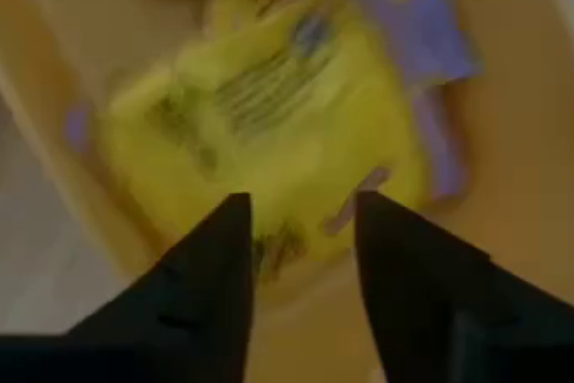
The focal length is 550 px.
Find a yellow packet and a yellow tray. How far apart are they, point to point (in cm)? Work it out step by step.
Yellow packet: at (270, 116), depth: about 12.1 cm
Yellow tray: at (540, 214), depth: about 12.5 cm
Difference across the image: about 6.6 cm
Depth difference = 12.5 - 12.1 = 0.4 cm
Total distance = sqrt(difference across the image^2 + depth difference^2) = sqrt(6.6^2 + 0.4^2) = 6.6 cm
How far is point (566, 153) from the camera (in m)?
0.12
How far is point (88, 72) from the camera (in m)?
0.15
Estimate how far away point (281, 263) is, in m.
0.14
